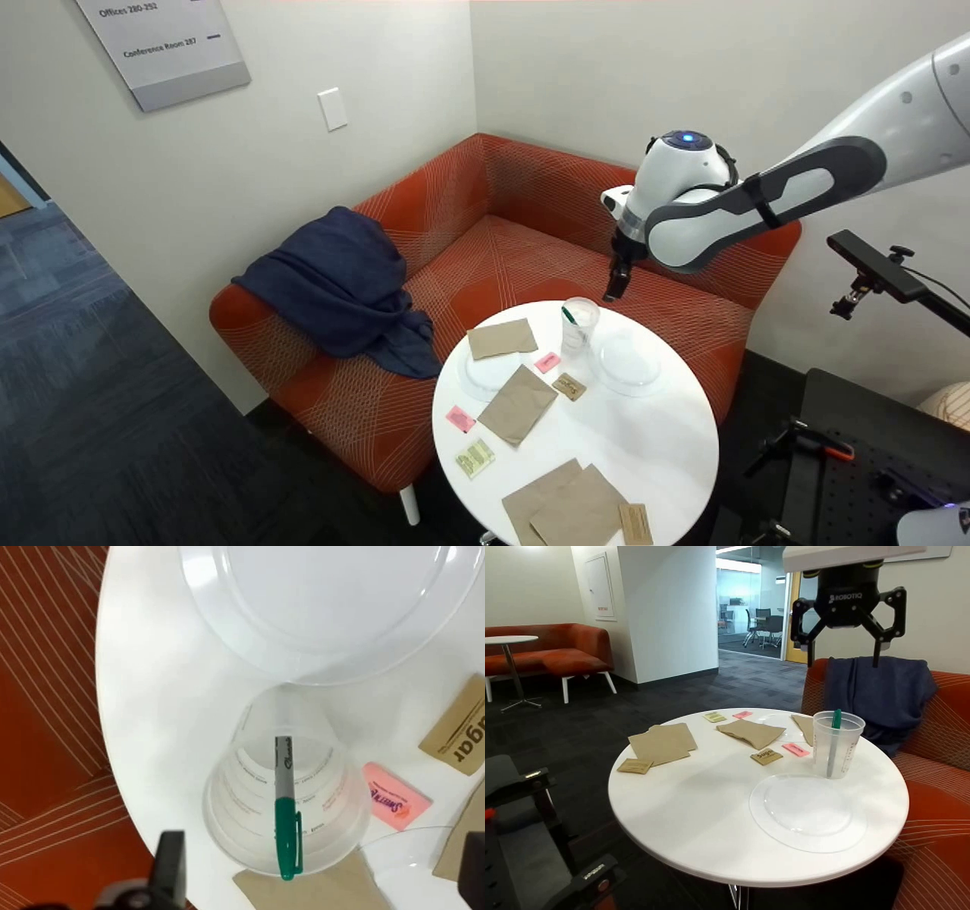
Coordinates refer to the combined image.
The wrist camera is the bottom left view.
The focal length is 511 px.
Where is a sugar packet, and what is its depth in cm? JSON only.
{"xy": [473, 723], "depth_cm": 36.1}
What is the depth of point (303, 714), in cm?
32.0
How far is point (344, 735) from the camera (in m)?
0.381
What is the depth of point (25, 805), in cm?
79.6
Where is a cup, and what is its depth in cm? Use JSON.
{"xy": [233, 816], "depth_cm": 33.2}
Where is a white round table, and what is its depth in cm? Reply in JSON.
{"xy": [145, 715], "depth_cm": 39.3}
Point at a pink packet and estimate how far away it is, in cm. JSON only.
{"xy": [396, 797], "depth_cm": 40.0}
